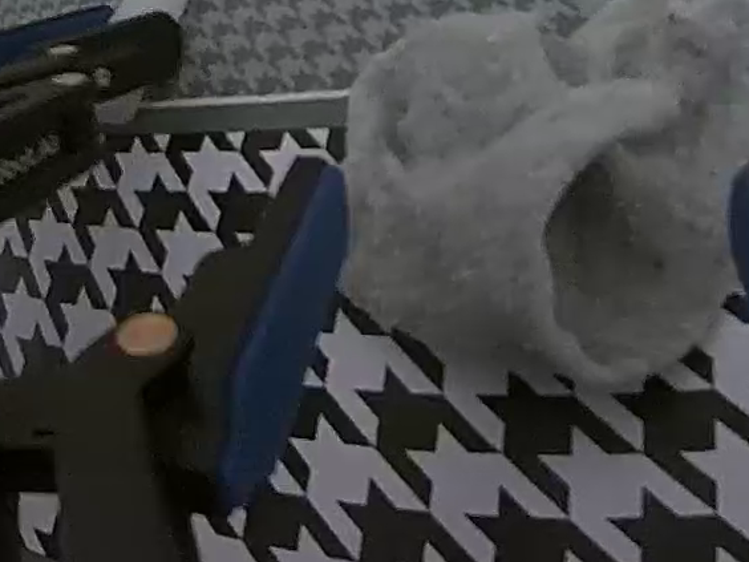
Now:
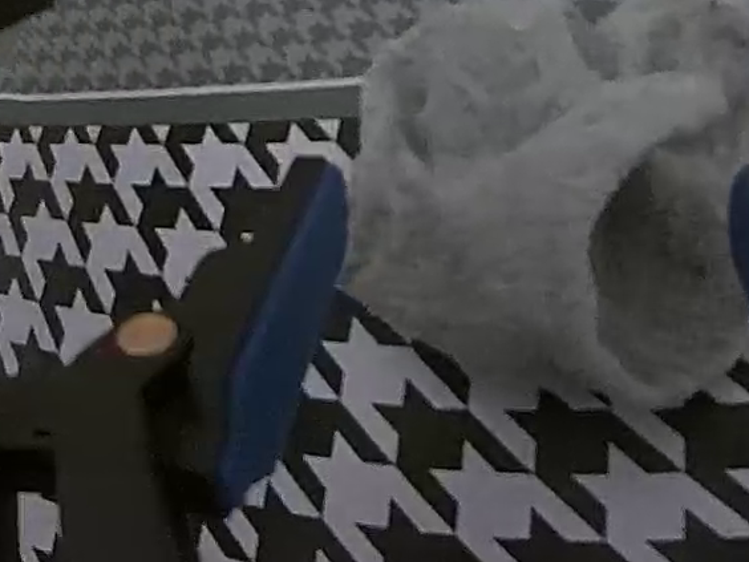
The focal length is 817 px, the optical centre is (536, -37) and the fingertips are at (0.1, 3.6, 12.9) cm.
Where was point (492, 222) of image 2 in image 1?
[464, 215]
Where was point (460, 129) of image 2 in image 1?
[438, 133]
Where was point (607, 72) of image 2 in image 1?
[575, 81]
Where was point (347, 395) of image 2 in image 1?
[332, 382]
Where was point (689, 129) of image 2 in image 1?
[646, 129]
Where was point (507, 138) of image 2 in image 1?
[481, 139]
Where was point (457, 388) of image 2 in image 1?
[432, 374]
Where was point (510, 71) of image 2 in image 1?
[485, 79]
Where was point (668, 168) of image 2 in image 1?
[628, 167]
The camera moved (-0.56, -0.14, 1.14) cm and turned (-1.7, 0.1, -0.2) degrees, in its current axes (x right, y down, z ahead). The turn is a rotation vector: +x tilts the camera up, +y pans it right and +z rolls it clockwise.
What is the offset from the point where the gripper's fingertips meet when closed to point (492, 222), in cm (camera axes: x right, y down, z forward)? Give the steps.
In image 1: (464, 215)
Lens distortion: small
With the camera's turn undone = (464, 215) rotated by (1.7, -0.1, 0.2) degrees = (462, 188)
Parallax in y = 188 - 222 = -34 px
Pixels from centre = 188 - (-37) = 225 px
Depth = (focal length * move down - pixels from centre * move ahead) / parallax = (817 * (-0.14) - 225 * 1.14) / (-34) = (-114.38 - 256.5) / (-34) = -370.88 / (-34) = 10.9 cm
Right of the camera = (x - centre x) * depth / focal length = (492 - 536) * 10.9 / 817 = -0.6 cm
Down from the camera = (y - centre y) * depth / focal length = (222 - (-37)) * 10.9 / 817 = 3.5 cm
From the fingertips = (right, down, depth) - fingertips = (-0.6, 3.5, 10.9) - (0.1, 3.6, 12.9) = (-0.7, -0.1, -2.0) cm
If I closed now, would that point be between the fingertips? yes
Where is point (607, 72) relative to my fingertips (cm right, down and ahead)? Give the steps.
In image 1: (575, 81)
Lens distortion: small
With the camera's turn undone = (575, 81) rotated by (1.7, -0.1, 0.2) degrees = (573, 56)
Parallax in x = 573 - 607 = -34 px
Pixels from centre = 573 - 536 = 37 px
Depth = (focal length * move right - pixels from centre * move ahead) / parallax = (817 * (-0.56) - 37 * 1.14) / (-34) = (-457.52 - 42.18) / (-34) = -499.7 / (-34) = 14.7 cm
Right of the camera = (x - centre x) * depth / focal length = (607 - 536) * 14.7 / 817 = 1.3 cm
Down from the camera = (y - centre y) * depth / focal length = (72 - (-37)) * 14.7 / 817 = 2.0 cm
From the fingertips = (right, down, depth) - fingertips = (1.3, 2.0, 14.7) - (0.1, 3.6, 12.9) = (1.2, -1.6, 1.8) cm
If I closed now, would that point be between the fingertips? no
